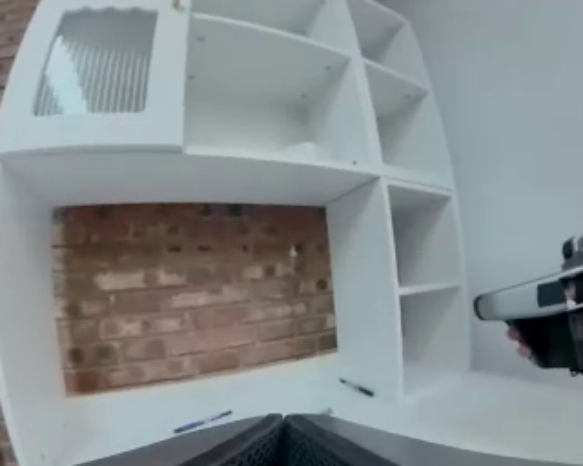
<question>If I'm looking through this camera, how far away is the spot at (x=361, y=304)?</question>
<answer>644 millimeters</answer>
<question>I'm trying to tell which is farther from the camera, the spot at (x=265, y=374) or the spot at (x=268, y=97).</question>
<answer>The spot at (x=268, y=97)</answer>
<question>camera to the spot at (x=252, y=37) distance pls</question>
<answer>561 millimeters</answer>
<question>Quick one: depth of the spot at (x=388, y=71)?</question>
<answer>702 millimeters</answer>
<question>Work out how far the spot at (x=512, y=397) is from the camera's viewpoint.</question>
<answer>450 millimeters</answer>
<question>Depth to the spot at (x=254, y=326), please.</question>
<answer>721 millimeters</answer>
